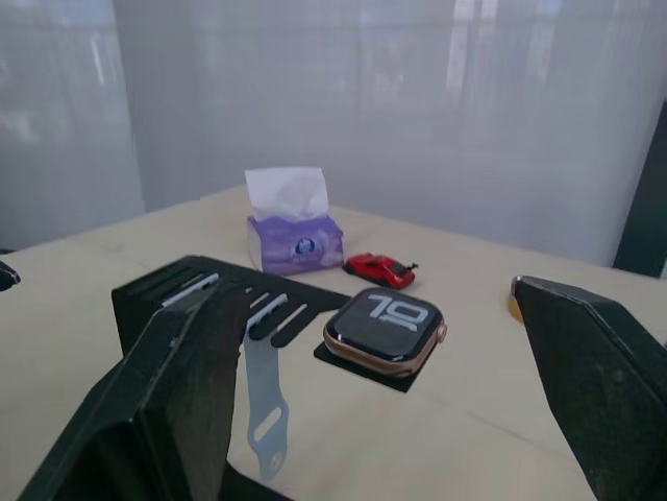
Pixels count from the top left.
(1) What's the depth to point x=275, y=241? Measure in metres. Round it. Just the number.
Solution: 0.53
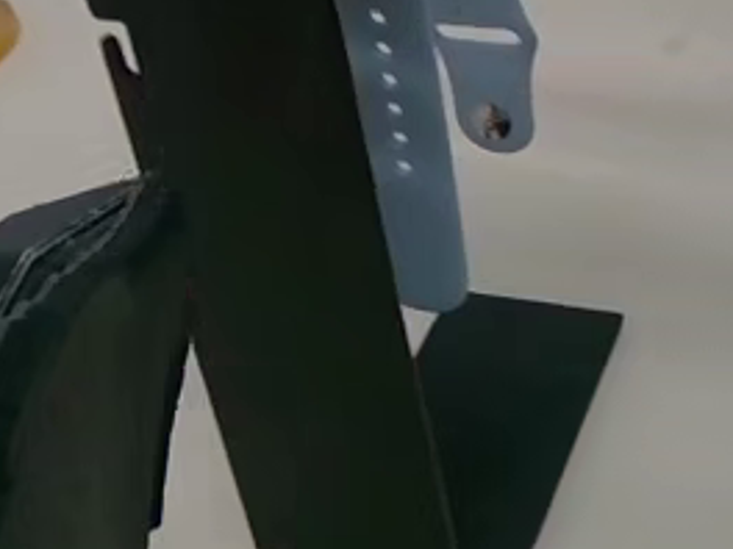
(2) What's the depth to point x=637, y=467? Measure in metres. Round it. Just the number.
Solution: 0.28
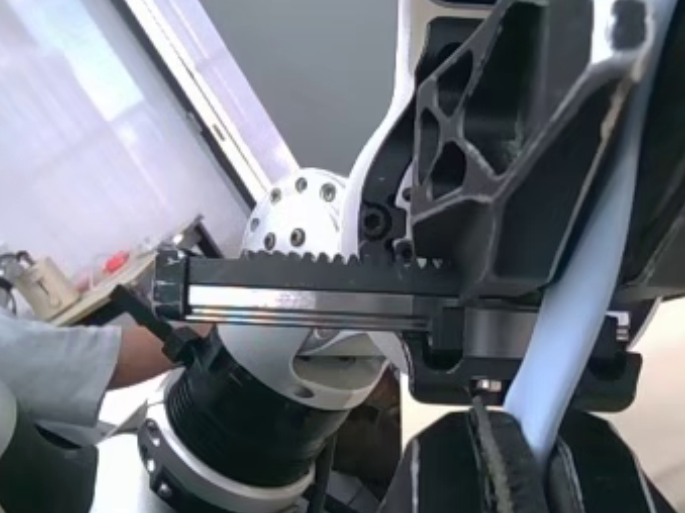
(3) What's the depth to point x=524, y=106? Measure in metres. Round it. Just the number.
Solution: 0.08
